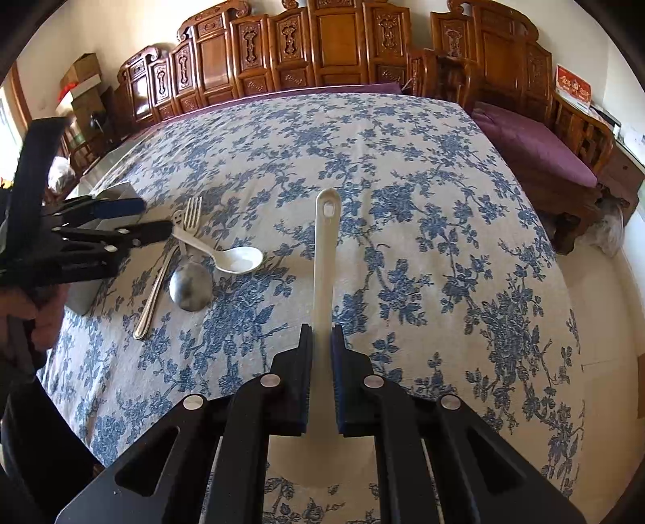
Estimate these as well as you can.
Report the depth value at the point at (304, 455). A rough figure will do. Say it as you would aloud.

Ten centimetres

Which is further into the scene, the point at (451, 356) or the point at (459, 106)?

The point at (459, 106)

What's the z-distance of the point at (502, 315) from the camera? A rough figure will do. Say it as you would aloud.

Sixteen centimetres

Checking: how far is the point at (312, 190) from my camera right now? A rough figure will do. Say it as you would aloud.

Twenty-seven centimetres

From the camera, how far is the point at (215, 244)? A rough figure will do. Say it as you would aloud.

Twenty-four centimetres

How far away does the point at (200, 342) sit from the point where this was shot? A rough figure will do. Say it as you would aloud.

Eighteen centimetres

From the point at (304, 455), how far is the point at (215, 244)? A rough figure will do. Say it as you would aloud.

Twenty-two centimetres

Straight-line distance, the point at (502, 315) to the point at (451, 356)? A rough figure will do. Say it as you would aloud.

Six centimetres

